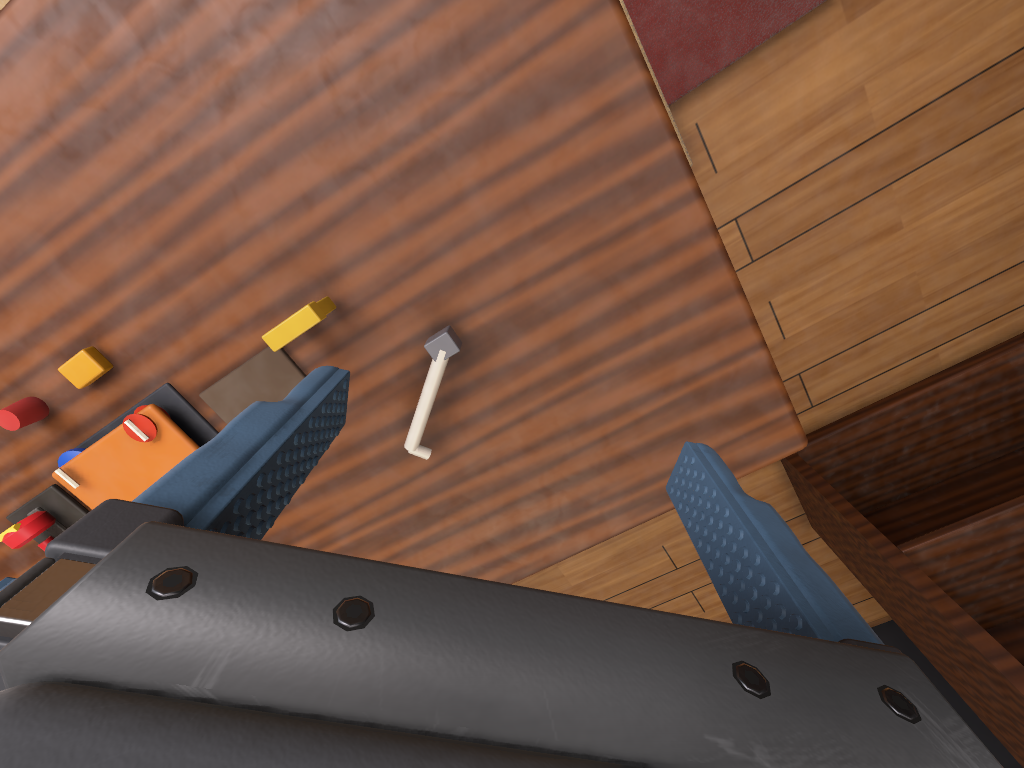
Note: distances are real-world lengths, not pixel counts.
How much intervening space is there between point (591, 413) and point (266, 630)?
50.3cm

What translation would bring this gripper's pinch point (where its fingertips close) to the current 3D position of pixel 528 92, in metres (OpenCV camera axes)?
(0.013, -0.279, 0.260)

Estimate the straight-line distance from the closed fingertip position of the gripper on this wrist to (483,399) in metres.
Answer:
0.382

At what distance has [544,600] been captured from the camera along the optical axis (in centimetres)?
6.2

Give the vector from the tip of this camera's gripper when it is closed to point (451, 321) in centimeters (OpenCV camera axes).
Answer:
(-6.7, -8.4, 34.4)

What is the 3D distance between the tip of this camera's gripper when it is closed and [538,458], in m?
0.420

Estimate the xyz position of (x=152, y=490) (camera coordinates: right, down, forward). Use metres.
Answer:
(-0.063, 0.019, 0.081)

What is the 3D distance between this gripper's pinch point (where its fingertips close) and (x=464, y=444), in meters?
0.413

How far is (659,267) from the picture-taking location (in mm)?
472

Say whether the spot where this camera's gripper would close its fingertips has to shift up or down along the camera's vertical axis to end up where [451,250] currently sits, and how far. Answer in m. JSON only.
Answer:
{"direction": "up", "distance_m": 0.152}

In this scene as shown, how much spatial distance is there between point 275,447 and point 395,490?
50.8cm

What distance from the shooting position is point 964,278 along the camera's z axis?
1.262 metres

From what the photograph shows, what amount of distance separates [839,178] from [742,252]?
27.9cm

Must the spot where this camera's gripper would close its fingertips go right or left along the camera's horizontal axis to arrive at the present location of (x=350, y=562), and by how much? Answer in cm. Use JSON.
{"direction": "left", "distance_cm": 2.3}

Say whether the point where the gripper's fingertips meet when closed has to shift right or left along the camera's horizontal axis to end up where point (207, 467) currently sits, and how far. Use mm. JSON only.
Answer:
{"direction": "left", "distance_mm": 60}

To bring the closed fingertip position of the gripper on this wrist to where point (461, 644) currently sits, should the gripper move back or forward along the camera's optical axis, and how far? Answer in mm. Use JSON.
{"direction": "back", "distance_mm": 98}

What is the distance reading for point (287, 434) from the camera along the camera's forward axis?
10.5 centimetres

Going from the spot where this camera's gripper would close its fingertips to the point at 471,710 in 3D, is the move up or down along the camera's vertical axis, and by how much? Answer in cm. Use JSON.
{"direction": "down", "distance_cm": 1.8}

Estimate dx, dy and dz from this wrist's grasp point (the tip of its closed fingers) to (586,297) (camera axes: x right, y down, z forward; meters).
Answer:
(0.078, -0.108, 0.333)

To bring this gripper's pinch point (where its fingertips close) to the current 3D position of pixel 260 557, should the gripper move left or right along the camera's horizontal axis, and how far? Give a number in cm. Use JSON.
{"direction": "left", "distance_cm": 3.3}
